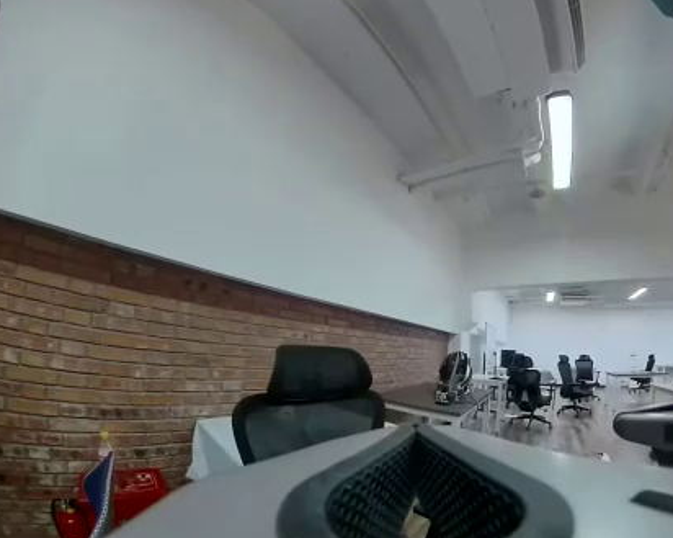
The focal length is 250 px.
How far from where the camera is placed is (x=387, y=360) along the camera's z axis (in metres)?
1.99

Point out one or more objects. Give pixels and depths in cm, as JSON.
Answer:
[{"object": "chair", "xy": [314, 383], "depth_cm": 67.9}]

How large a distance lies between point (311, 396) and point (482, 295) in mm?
3603

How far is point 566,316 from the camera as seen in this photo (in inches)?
156.71

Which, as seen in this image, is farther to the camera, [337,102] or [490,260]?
[490,260]

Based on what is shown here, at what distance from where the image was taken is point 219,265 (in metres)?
1.07

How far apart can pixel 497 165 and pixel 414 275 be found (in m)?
1.22

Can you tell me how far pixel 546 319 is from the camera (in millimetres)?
4292

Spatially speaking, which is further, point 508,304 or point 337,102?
point 508,304

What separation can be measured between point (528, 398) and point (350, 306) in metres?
2.84

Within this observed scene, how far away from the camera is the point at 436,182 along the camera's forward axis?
83.26 inches

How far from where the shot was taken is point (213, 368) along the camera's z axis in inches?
42.76

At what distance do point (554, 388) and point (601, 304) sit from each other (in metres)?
2.70

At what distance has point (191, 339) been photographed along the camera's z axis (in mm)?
1054

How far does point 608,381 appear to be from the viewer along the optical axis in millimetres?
2826

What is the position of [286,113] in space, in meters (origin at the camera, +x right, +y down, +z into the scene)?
(-0.320, -0.890, 1.380)

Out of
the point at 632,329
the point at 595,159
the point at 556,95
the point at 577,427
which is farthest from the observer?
the point at 632,329

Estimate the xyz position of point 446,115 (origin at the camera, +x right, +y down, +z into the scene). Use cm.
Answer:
(87.3, -138.7, 188.1)
